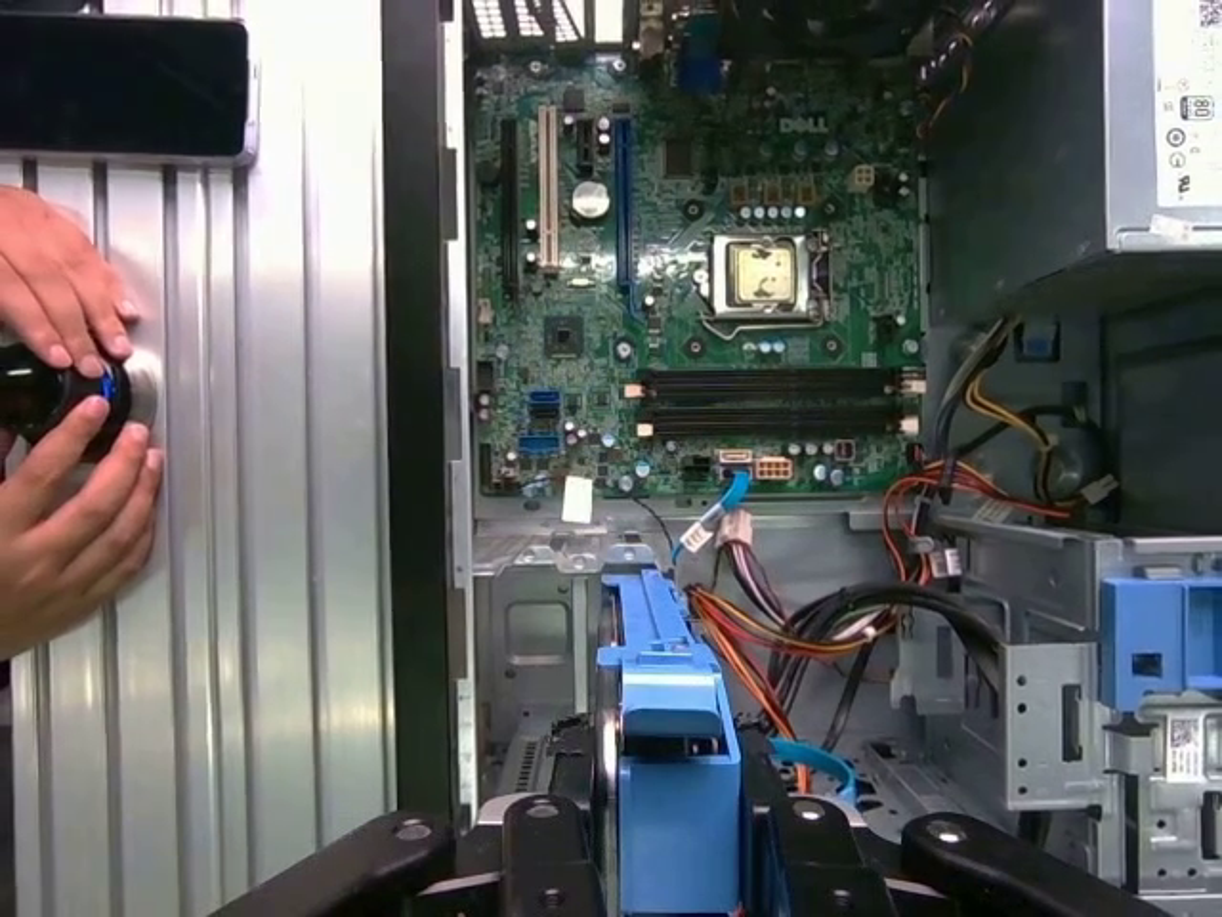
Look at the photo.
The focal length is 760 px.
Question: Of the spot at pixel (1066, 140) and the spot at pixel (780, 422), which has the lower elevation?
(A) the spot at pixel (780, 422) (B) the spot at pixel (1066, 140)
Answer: (A)

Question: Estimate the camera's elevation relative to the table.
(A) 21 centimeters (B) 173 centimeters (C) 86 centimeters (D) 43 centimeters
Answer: (D)

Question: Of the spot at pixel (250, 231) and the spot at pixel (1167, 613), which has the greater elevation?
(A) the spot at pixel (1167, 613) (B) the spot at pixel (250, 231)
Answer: (A)

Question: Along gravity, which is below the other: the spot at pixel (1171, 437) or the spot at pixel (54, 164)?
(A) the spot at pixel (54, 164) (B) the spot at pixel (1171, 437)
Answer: (A)

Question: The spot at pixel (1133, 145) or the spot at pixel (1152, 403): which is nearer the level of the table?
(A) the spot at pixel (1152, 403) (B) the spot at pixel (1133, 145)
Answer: (A)

